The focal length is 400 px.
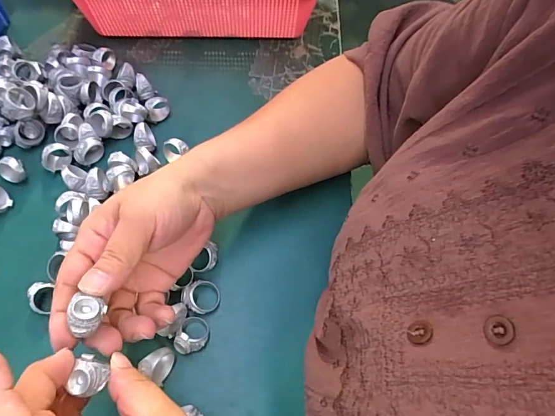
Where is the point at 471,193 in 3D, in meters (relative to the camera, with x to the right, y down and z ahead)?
(0.100, -0.007, 0.209)

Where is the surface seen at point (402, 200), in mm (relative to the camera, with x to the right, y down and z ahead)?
(73, -4, 237)

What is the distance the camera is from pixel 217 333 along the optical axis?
0.993ft

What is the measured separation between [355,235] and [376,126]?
0.10 metres

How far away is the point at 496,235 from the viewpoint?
0.19m

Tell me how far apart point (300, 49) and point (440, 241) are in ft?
1.09

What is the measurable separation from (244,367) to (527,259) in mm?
201

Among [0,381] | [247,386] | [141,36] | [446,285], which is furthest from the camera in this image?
[141,36]

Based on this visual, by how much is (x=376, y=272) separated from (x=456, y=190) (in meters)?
0.06

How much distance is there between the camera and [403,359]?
200 mm

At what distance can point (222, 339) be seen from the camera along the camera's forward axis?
0.30 meters

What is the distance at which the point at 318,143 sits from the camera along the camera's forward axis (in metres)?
0.32

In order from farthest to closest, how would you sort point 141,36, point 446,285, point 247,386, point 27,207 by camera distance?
point 141,36 → point 27,207 → point 247,386 → point 446,285

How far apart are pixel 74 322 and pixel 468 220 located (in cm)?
21.4

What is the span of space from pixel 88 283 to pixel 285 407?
0.17m

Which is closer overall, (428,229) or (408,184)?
(428,229)

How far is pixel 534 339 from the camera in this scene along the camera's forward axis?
0.17 metres

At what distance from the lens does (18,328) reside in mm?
296

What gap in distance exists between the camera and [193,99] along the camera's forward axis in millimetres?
419

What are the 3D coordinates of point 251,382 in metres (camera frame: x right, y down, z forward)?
(-0.019, 0.128, 0.291)

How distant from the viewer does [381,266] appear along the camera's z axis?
23.3cm

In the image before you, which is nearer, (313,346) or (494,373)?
(494,373)

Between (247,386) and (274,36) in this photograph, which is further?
(274,36)
